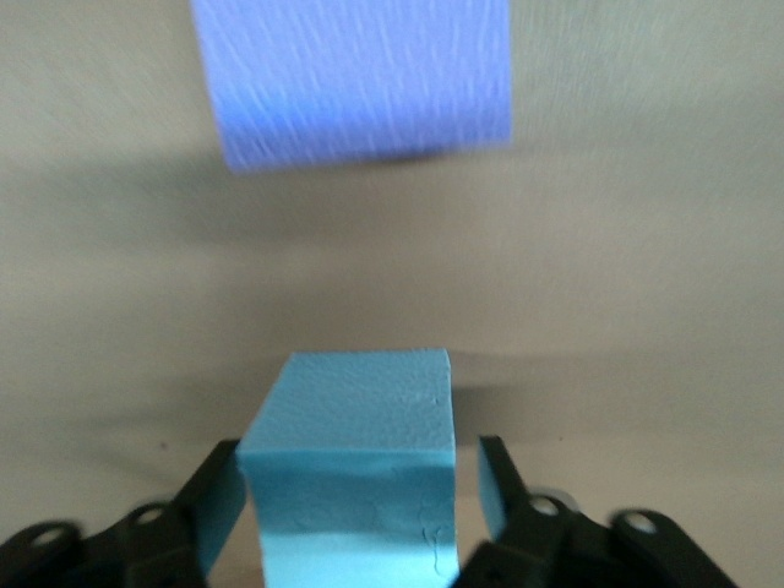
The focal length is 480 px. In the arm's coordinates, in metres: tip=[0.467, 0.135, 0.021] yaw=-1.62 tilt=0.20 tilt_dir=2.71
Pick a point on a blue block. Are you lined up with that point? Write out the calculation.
Blue block: at (347, 450)
Going straight down, the gripper lands at: (363, 468)
Gap right in the image: about 0.002 m
Gap up in the image: about 0.035 m
Image right, in the arm's axes = (cos(yaw), sin(yaw)) = (cos(-1.62), sin(-1.62)) = (-0.049, -0.999)
Image up, in the arm's axes = (-sin(yaw), cos(yaw)) = (0.999, -0.049)
Move = gap right * image right + gap up * image up = 0.002 * (-0.049, -0.999) + 0.035 * (0.999, -0.049) = (0.035, -0.004) m
New position = tip + move = (0.467, 0.135) + (0.035, -0.004) = (0.502, 0.131) m
Length of the move = sqrt(0.035^2 + (-0.004)^2) = 0.035 m
Lined up (within 0.02 m)? 0.035 >= 0.02, so no
